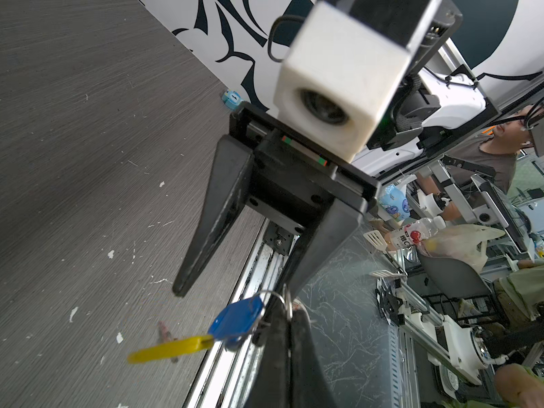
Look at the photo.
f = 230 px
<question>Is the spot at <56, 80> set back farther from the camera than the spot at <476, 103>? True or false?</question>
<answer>true</answer>
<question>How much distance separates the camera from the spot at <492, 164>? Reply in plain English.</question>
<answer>The spot at <492, 164> sits about 113.3 centimetres away.</answer>
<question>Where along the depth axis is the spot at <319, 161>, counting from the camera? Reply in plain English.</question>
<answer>Close to 13.0 centimetres.</answer>
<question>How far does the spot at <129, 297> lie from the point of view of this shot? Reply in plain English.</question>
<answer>I'd estimate 33.9 centimetres.</answer>
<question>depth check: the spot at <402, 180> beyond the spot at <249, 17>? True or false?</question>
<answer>true</answer>
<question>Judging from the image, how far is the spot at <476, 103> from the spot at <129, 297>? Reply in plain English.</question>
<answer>I'd say 53.7 centimetres.</answer>
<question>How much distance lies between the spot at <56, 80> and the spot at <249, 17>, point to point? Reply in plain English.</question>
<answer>I get 45.3 centimetres.</answer>
